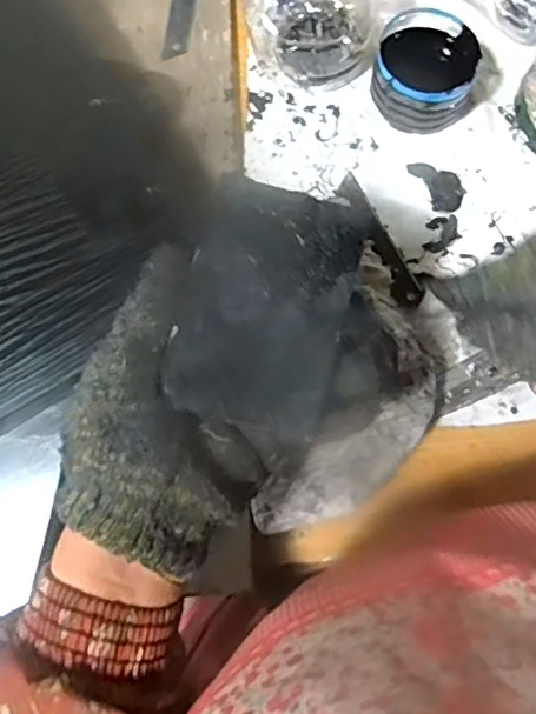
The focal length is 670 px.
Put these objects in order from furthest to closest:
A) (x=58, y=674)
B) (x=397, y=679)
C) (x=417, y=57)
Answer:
(x=417, y=57)
(x=58, y=674)
(x=397, y=679)

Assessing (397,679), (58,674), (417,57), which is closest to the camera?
(397,679)

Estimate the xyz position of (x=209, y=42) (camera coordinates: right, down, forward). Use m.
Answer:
(-0.042, -0.222, 0.436)

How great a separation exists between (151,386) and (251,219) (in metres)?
0.079

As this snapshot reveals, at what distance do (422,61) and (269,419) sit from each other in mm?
279

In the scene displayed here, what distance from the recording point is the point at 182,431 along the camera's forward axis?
287mm

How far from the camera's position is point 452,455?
1.338 feet

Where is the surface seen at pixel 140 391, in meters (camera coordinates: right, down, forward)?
(-0.049, 0.010, 0.273)

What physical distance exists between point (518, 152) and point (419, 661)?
12.80 inches

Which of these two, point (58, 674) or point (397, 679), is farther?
point (58, 674)

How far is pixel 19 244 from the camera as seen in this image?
37.3 centimetres

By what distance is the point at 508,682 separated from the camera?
0.226 metres

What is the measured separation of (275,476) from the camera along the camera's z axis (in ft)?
1.233

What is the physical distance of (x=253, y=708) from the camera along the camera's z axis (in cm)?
24.0

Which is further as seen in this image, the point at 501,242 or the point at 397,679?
the point at 501,242

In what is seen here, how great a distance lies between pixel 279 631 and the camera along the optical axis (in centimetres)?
26.8

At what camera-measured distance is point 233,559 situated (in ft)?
1.315

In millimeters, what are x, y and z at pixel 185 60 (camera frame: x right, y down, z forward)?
(-57, -208, 434)

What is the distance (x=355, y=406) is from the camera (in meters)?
0.369

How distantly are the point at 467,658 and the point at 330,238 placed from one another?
0.156 m

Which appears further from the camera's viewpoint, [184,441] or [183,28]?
[183,28]

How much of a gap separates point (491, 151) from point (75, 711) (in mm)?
372

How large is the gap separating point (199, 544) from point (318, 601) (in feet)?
0.180
